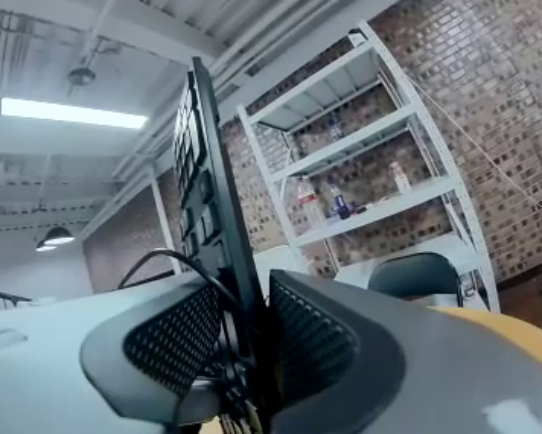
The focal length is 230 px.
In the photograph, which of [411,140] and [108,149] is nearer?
[411,140]

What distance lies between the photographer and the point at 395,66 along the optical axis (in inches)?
39.29

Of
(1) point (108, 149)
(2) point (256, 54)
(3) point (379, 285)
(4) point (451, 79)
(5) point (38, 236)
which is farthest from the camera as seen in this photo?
(5) point (38, 236)

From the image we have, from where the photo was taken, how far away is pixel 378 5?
4.480ft

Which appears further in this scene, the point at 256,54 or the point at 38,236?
the point at 38,236

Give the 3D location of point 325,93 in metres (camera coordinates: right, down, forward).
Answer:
(0.415, -0.881, 1.516)

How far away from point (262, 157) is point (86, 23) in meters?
1.48

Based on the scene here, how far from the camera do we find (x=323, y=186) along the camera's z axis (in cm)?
202.1

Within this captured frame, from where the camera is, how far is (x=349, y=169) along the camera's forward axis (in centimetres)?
187.4

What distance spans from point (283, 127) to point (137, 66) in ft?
5.23

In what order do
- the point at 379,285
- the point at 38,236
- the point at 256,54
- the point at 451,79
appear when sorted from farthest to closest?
the point at 38,236
the point at 256,54
the point at 451,79
the point at 379,285

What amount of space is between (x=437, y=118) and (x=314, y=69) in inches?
44.58

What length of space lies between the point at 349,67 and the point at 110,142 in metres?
2.94

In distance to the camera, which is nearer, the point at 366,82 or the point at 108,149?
the point at 366,82

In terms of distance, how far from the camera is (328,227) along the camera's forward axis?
137.7 cm

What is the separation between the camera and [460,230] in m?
1.37

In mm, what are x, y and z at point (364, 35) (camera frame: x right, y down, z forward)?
(584, -1021, 1050)

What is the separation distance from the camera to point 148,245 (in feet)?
12.29

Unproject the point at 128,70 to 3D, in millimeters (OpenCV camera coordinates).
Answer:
(-1415, -1393, 1727)

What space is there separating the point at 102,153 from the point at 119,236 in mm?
2475

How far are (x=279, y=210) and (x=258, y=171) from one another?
0.98 metres

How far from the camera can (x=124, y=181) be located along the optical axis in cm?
371.1

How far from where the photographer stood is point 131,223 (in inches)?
156.91
